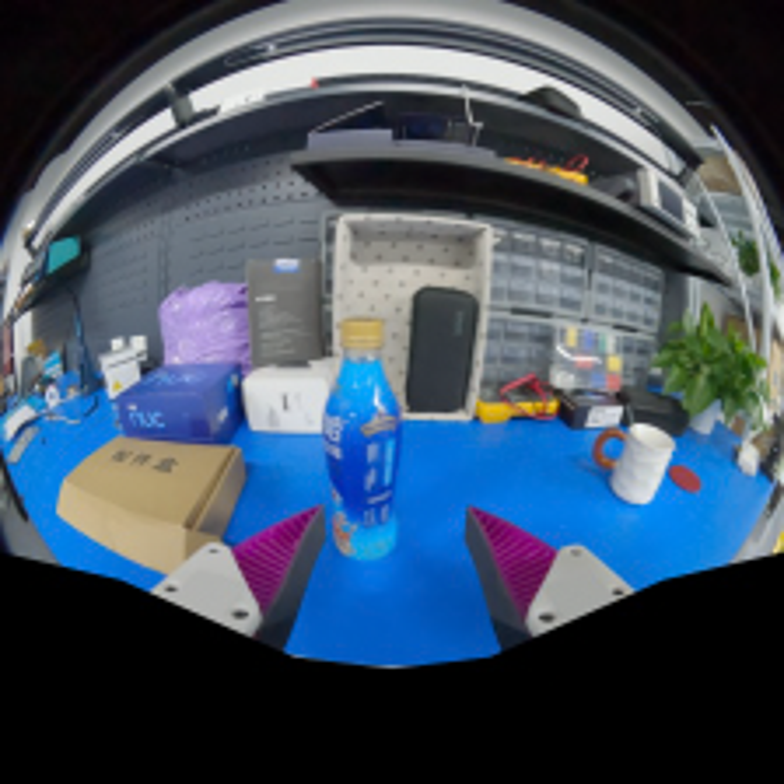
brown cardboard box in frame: True
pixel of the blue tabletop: [421, 614]
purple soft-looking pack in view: True
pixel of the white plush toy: No white plush toy visible
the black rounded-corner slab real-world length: 218 mm
